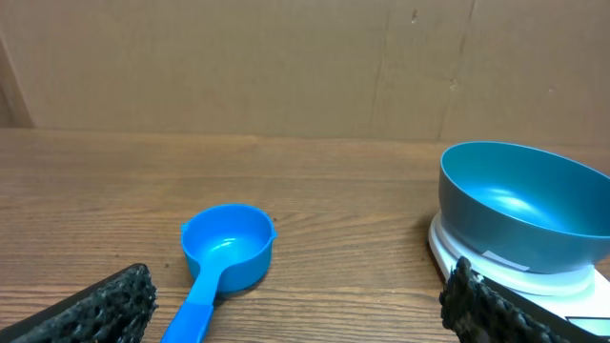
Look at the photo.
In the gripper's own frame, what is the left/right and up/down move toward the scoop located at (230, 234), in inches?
left: 3.3in, then down: 5.4in
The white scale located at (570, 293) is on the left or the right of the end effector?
right
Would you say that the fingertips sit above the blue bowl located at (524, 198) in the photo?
no
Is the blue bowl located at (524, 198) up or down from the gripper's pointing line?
down
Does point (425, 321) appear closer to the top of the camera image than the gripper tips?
no
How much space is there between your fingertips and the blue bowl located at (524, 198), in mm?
roughly 375mm
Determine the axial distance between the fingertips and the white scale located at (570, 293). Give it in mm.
roughly 127mm
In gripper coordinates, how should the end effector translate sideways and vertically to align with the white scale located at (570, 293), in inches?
right: 9.3in, then down: 5.7in
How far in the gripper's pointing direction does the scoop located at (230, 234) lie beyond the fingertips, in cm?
roughly 20.3cm
